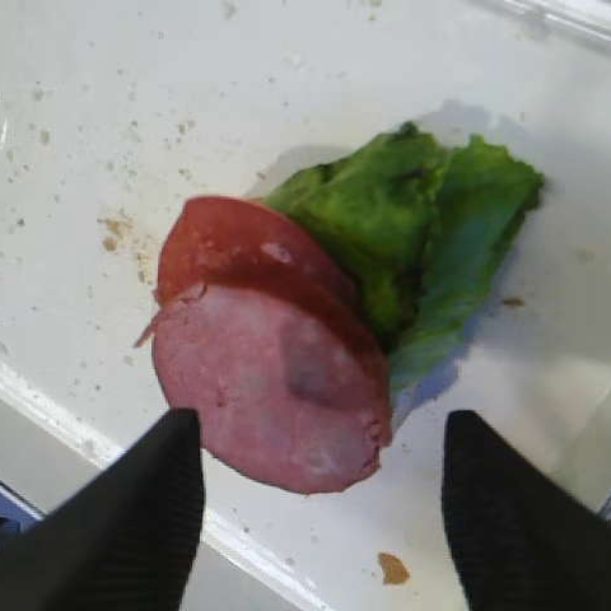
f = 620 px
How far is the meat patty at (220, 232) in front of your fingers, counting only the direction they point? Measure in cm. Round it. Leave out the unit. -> 5
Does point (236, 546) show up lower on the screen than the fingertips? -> yes
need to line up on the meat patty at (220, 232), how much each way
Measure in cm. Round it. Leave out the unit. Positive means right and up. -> -3, 3
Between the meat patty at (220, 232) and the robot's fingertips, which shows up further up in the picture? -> the meat patty at (220, 232)
